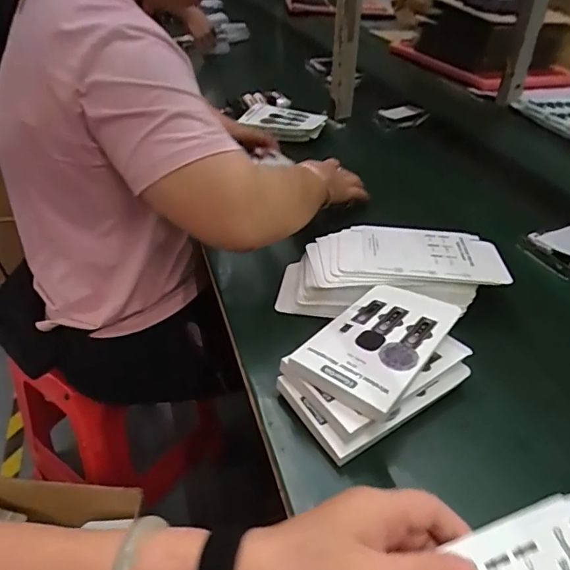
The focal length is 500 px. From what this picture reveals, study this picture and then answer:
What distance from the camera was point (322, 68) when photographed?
1608 mm

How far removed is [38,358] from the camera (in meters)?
0.790

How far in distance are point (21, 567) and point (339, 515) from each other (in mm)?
176

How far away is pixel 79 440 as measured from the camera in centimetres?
102.9

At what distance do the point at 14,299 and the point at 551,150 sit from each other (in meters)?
1.246

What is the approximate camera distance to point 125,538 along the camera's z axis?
284 mm

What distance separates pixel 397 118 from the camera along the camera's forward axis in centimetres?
116.1

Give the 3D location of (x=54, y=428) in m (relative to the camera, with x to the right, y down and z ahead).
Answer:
(-0.565, 0.351, 1.228)

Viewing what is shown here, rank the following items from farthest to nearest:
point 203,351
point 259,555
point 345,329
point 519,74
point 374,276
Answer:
point 519,74 → point 203,351 → point 374,276 → point 345,329 → point 259,555

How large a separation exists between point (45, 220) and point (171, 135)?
0.260 m

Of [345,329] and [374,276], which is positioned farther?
[374,276]

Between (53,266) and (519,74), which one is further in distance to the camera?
(519,74)

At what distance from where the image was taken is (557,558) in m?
0.279

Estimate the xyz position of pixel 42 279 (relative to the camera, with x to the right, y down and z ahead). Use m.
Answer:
(-0.365, -0.008, 0.753)

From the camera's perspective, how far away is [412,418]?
18.87 inches

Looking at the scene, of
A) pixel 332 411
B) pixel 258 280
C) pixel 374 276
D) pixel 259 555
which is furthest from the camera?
pixel 258 280

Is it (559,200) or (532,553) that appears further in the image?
(559,200)

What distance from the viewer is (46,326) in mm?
746

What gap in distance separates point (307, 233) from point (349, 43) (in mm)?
595

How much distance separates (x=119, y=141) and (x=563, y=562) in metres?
0.535

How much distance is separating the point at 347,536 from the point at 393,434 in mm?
217

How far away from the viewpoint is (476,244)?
0.640 metres

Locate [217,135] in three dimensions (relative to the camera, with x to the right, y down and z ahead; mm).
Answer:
(-73, -161, 540)
